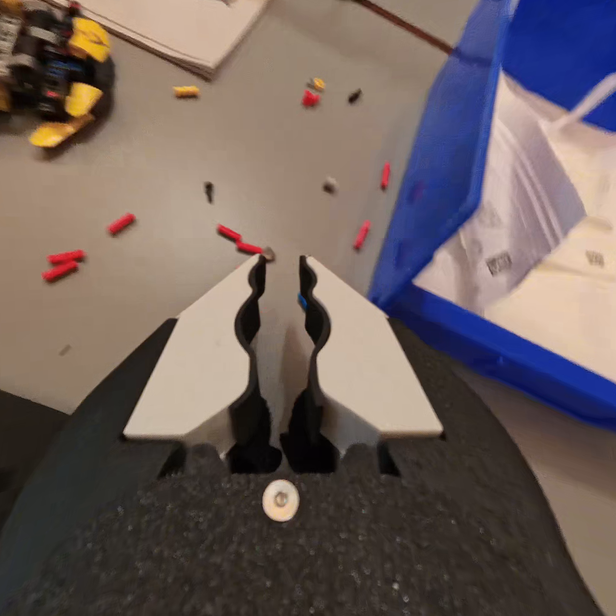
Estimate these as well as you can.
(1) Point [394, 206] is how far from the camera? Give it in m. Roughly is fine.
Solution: 0.23 meters
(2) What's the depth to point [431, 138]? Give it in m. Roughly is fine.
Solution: 0.20 meters
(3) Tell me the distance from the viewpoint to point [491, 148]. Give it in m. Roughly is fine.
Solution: 0.19 meters
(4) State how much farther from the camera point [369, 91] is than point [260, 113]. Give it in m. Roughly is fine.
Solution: 0.05 meters
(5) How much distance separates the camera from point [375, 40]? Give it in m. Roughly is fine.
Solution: 0.30 meters
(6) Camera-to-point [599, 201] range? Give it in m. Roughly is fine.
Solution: 0.24 meters
